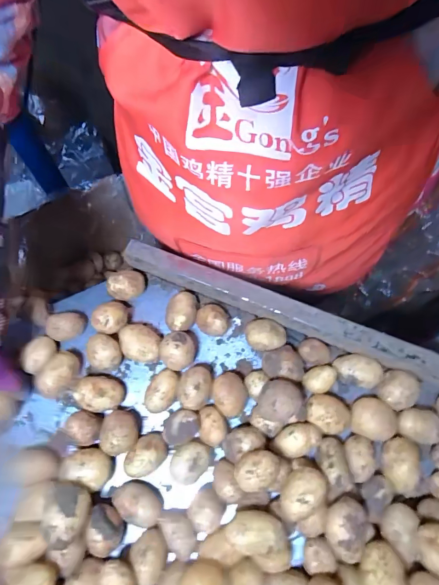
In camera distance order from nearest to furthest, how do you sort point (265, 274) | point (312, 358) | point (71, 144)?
1. point (312, 358)
2. point (265, 274)
3. point (71, 144)

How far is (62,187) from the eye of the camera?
0.86 metres

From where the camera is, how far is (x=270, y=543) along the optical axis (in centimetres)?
37.0

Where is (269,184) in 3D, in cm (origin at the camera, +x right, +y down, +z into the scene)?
(4.1, -8.9, 30.3)

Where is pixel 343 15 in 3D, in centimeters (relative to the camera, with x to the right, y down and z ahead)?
(6.6, -14.6, 19.3)

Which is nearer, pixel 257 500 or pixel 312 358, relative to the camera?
pixel 257 500

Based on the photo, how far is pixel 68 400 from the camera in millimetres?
493

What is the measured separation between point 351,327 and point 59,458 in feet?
1.34

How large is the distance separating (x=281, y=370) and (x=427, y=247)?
47.1 cm

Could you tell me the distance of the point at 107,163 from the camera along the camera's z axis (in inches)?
48.01

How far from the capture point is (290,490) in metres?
0.39

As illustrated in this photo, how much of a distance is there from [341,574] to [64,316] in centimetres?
44.4

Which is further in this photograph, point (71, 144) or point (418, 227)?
point (71, 144)

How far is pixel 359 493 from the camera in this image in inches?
16.33

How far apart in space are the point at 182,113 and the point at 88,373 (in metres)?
0.36

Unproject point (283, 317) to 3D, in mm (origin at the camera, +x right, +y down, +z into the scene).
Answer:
(84, 32, 477)

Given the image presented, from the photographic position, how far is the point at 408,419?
435 millimetres

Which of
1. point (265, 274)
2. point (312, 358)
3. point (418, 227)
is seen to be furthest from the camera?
point (418, 227)

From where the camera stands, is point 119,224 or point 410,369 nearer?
point 410,369

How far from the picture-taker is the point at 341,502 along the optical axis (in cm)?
38.0

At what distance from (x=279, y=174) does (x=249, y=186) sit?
28 millimetres

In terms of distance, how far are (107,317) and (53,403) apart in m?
0.14

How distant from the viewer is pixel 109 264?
86.7cm
